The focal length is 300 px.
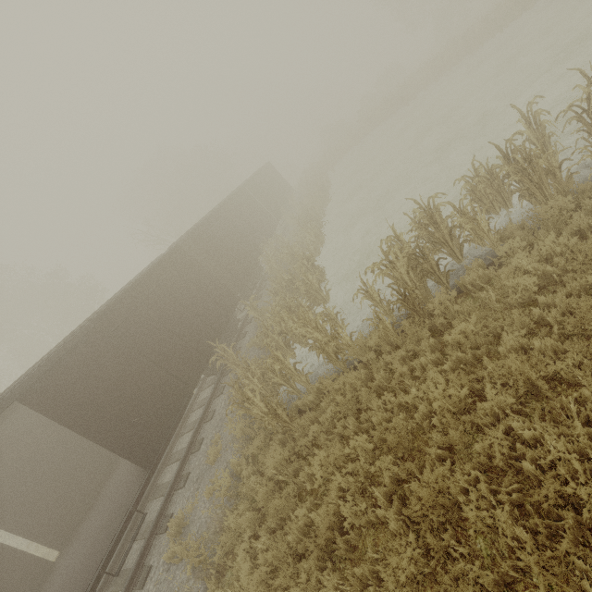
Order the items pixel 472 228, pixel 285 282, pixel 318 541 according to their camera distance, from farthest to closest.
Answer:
pixel 285 282, pixel 472 228, pixel 318 541

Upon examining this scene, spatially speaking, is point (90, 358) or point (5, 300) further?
point (5, 300)

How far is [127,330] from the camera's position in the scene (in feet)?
29.7

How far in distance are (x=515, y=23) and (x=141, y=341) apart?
29.8 metres

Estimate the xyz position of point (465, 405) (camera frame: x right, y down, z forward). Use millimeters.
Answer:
(2793, 1804, 4871)

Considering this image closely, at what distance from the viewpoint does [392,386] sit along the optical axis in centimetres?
607

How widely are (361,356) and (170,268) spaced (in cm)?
843

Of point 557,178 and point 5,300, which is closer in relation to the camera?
point 557,178

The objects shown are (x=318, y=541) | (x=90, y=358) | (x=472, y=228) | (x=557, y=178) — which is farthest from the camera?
(x=90, y=358)

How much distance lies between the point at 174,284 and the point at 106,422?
544 cm

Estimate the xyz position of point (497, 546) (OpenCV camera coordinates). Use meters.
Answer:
(2.25, 2.80, 3.31)

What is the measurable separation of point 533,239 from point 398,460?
503 centimetres

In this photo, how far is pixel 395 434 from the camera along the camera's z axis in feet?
15.8

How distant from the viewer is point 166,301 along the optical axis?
35.3 ft

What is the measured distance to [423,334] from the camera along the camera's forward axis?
616 centimetres

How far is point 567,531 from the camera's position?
305cm

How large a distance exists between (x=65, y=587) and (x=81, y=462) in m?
3.50

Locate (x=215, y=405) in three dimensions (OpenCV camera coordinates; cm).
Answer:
(-288, 390, 1054)

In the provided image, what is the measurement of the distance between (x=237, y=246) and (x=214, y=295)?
4.41 m

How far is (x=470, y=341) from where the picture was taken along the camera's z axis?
5.57 m

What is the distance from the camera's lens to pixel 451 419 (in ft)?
14.6
